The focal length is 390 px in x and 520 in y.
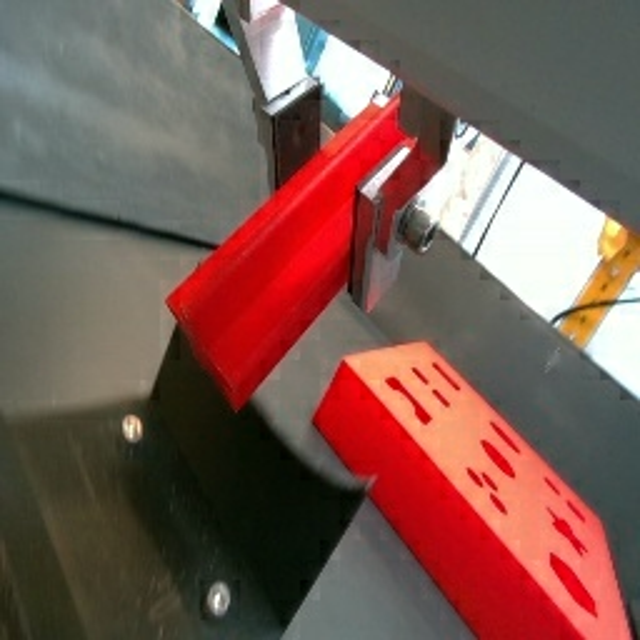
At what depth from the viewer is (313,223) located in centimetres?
12.7

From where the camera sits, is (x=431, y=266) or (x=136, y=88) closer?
(x=136, y=88)

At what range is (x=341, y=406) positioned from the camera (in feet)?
0.994

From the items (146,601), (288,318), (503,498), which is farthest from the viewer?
(503,498)

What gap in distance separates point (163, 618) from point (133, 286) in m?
0.203

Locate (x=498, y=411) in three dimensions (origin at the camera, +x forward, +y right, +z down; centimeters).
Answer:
(51.2, 24.5, 9.0)

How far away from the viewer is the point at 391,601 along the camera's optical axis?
231 mm

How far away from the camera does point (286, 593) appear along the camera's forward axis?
170mm

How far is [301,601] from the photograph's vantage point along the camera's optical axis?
168mm

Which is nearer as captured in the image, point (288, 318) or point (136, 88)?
point (288, 318)

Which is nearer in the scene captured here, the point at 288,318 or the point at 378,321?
the point at 288,318

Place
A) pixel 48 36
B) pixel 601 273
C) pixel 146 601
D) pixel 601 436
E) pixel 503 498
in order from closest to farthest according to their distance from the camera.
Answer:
1. pixel 146 601
2. pixel 503 498
3. pixel 48 36
4. pixel 601 436
5. pixel 601 273

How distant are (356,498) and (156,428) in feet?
0.377

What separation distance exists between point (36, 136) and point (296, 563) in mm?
304

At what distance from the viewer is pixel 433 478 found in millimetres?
266

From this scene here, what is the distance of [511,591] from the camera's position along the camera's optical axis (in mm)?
242

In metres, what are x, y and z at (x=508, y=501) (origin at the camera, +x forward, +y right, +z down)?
(0.294, 0.149, 0.103)

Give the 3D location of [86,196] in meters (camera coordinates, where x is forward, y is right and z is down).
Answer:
(0.322, -0.188, -0.077)

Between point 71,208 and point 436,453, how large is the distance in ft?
1.041

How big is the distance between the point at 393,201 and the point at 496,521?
21.6 cm

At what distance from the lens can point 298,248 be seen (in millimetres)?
124

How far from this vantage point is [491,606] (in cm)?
24.8

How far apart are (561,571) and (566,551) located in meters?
0.020
